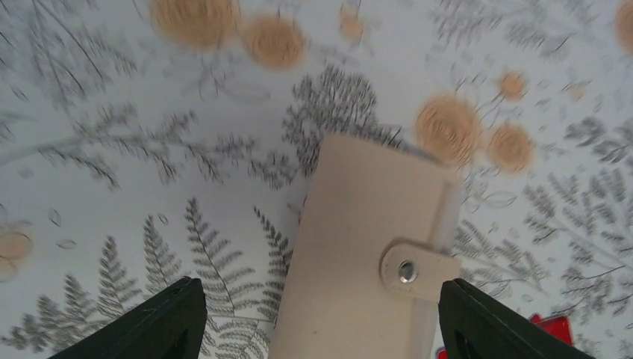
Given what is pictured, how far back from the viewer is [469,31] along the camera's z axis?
0.625 feet

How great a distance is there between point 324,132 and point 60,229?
0.409 feet

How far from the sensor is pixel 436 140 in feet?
0.586

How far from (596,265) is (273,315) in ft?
0.639

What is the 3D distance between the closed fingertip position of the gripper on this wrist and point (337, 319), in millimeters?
55

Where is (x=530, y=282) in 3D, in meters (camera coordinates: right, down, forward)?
(0.122, 0.059, 0.183)

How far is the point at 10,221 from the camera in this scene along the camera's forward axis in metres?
0.132

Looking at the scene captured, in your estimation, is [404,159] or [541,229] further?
[541,229]

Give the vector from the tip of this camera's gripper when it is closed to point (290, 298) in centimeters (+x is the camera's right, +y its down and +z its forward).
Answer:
(-1.4, 1.8, 4.8)

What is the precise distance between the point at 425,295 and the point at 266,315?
7.4 centimetres

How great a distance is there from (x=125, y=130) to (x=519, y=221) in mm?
212

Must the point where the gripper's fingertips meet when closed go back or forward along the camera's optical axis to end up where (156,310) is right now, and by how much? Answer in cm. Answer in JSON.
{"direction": "back", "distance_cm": 2.3}

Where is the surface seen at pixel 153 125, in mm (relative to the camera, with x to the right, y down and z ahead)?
(-75, -24, 147)

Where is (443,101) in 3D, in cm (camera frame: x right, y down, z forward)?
(7.1, -4.4, 18.2)

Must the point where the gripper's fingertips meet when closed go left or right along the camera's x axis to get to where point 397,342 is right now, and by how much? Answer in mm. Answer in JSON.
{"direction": "right", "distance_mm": 34}

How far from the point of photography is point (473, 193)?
18.1 cm

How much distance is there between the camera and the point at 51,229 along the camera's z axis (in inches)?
5.30

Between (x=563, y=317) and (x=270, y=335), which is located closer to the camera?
(x=270, y=335)

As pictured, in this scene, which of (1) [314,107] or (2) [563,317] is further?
(2) [563,317]

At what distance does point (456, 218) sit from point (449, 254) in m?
0.019

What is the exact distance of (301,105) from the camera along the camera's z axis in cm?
16.4

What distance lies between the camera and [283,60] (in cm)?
16.4

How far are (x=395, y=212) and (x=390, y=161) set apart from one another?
0.024m

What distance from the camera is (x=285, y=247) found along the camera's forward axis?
6.10 inches

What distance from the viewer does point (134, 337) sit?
0.062m
